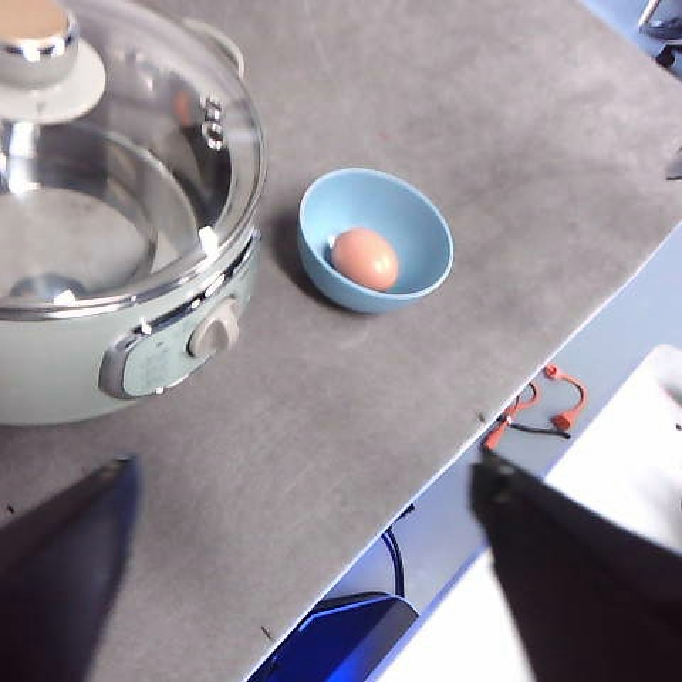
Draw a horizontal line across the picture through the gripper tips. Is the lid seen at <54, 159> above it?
Yes
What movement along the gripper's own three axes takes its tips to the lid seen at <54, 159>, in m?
0.162 m to the left; 0.036 m up; 0.319 m forward
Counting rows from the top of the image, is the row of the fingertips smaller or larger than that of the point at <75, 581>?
Smaller
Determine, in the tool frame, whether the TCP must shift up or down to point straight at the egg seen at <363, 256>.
Down
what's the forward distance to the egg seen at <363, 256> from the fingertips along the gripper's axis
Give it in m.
0.342 m
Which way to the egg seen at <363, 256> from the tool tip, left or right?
Right
